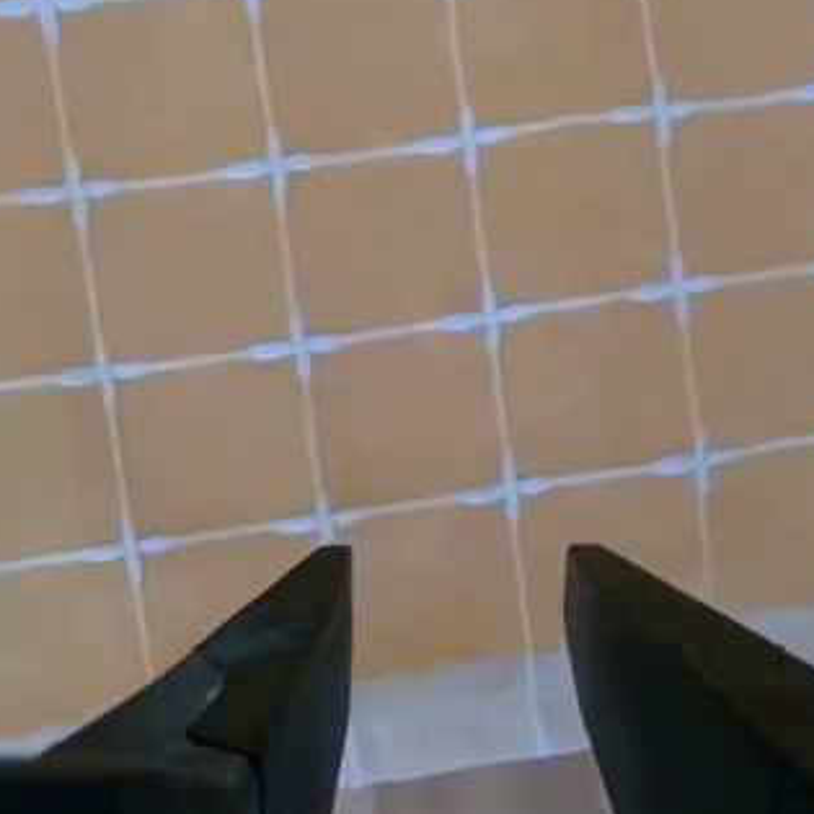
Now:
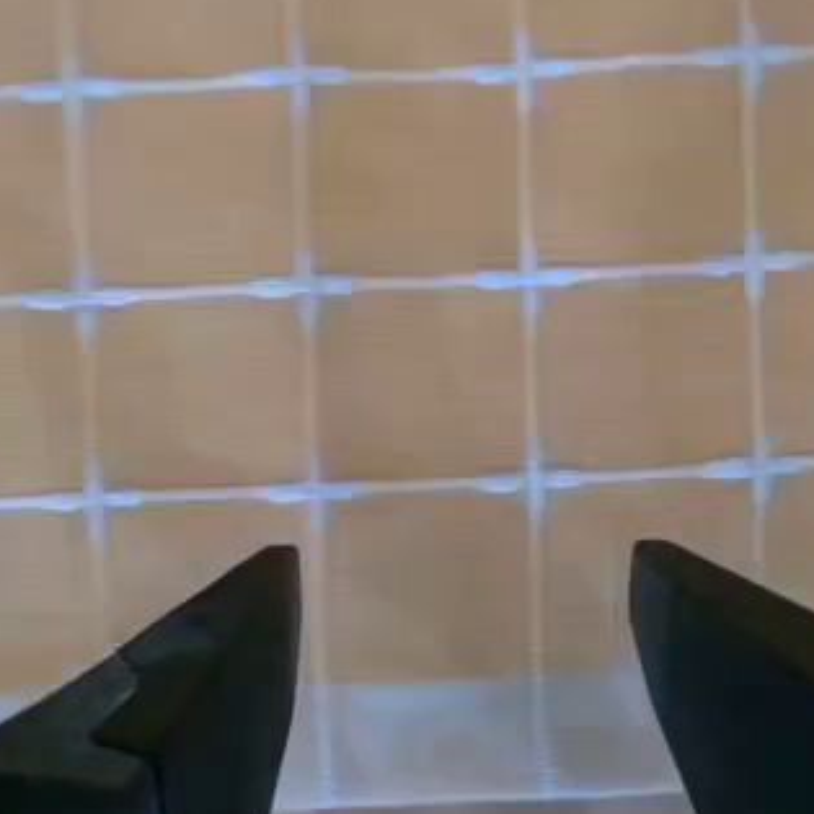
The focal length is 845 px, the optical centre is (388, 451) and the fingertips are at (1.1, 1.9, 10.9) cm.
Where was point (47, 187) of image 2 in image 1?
[62, 279]
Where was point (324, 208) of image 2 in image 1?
[306, 276]
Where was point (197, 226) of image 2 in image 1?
[202, 301]
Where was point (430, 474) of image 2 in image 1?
[420, 494]
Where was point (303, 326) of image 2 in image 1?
[300, 380]
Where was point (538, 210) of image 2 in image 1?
[493, 259]
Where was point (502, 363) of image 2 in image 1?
[473, 393]
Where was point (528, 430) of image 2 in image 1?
[502, 447]
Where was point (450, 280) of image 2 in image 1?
[422, 326]
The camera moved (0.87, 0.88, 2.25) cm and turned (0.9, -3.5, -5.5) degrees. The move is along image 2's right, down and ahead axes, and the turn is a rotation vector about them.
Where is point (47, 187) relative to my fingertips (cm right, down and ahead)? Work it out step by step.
In image 1: (62, 279)
Lens distortion: small
Corrected for the turn = (62, 279) rotated by (-0.9, 3.5, 5.5) degrees = (138, 269)
Shift in x = 138 − 47 = 91 px
Pixels from centre = 138 − 388 = -250 px
Depth = (focal length × move right − pixels from centre × move ahead) ÷ shift = (845 × 0.87 − (-250) × 2.25) ÷ 91 = (735.15 − (-562.5)) ÷ 91 = 1297.65 ÷ 91 = 14.3 cm
Right of the camera = (x − centre x) × depth ÷ focal length = (47 − 388) × 14.3 ÷ 845 = -5.8 cm
Down from the camera = (y − centre y) × depth ÷ focal length = (187 − 451) × 14.3 ÷ 845 = -4.5 cm
Offset = (right, down, depth) − fingertips = (-5.8, -4.5, 14.3) − (1.1, 1.9, 10.9) = (-6.9, -6.4, 3.4) cm
Between the fingers? no
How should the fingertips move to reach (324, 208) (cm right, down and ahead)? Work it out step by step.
In image 1: (306, 276)
Lens distortion: small
Corrected for the turn = (306, 276) rotated by (-0.9, 3.5, 5.5) degrees = (374, 286)
Shift in y = 286 − 208 = 78 px
Pixels from centre = 286 − 451 = -165 px
Depth = (focal length × move down − pixels from centre × move ahead) ÷ shift = (845 × 0.88 − (-165) × 2.25) ÷ 78 = (743.6 − (-371.25)) ÷ 78 = 1114.85 ÷ 78 = 14.3 cm
Right of the camera = (x − centre x) × depth ÷ focal length = (324 − 388) × 14.3 ÷ 845 = -1.1 cm
Down from the camera = (y − centre y) × depth ÷ focal length = (208 − 451) × 14.3 ÷ 845 = -4.1 cm
Offset = (right, down, depth) − fingertips = (-1.1, -4.1, 14.3) − (1.1, 1.9, 10.9) = (-2.2, -6.0, 3.4) cm
Between the fingers? no
